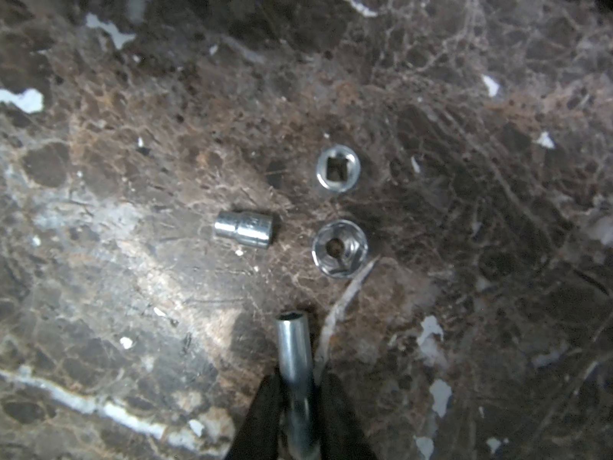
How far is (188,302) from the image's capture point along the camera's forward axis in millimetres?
93

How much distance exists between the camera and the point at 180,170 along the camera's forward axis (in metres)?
0.093

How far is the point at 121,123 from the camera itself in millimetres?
92

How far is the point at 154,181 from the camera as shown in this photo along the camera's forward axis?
92 mm

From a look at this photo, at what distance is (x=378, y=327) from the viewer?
97 millimetres

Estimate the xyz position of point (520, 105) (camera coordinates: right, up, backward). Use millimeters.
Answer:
(80, 43, -100)

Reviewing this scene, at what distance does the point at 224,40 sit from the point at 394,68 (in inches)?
2.47

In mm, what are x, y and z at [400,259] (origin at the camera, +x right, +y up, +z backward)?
(35, -10, -97)

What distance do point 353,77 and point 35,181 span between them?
121mm

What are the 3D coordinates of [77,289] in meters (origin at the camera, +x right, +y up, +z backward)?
(-0.084, -0.020, -0.091)

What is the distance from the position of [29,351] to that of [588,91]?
22.6cm

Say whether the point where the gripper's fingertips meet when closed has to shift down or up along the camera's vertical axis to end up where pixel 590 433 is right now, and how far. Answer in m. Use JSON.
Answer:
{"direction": "down", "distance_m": 0.020}

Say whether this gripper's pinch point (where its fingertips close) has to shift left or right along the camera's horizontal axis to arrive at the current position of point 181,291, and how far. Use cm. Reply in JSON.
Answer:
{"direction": "left", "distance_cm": 4.3}

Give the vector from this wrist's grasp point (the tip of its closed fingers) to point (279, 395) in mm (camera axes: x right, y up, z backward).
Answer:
(-6, 3, 13)

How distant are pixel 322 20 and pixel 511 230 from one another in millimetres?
101

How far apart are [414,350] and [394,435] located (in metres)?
0.031

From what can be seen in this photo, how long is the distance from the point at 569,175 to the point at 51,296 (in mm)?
197

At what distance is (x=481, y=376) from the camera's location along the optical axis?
99mm

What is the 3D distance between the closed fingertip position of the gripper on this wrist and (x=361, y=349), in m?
0.026

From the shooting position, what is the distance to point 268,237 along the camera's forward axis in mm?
84

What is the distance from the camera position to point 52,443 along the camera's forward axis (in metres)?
0.090

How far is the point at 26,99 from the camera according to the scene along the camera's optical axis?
0.090 metres
